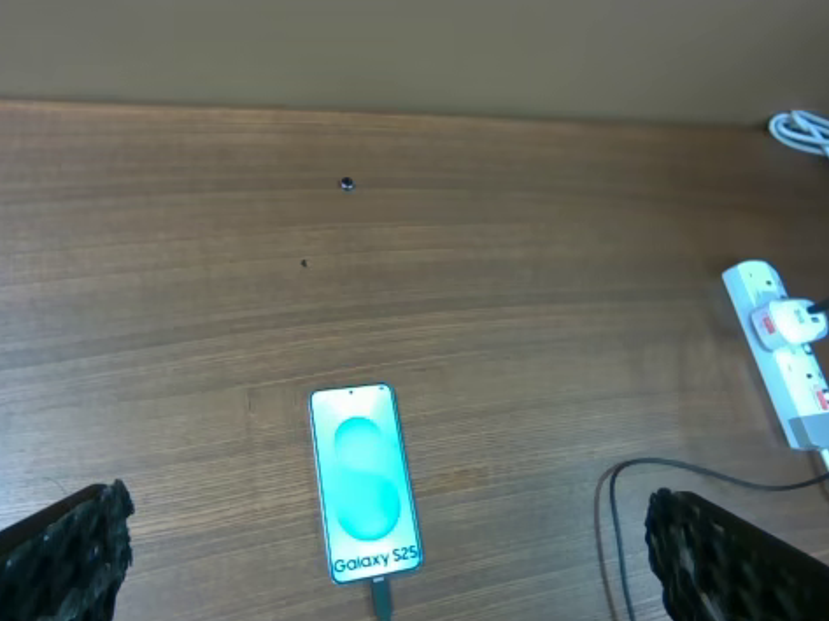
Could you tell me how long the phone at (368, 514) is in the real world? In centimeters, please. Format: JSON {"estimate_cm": 14.2}
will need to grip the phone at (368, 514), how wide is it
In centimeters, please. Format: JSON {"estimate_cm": 7.0}
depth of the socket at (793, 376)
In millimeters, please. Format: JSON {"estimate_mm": 579}
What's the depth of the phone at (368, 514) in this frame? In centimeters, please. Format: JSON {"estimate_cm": 43.2}
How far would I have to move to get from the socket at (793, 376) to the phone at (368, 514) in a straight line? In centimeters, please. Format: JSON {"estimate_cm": 46.2}
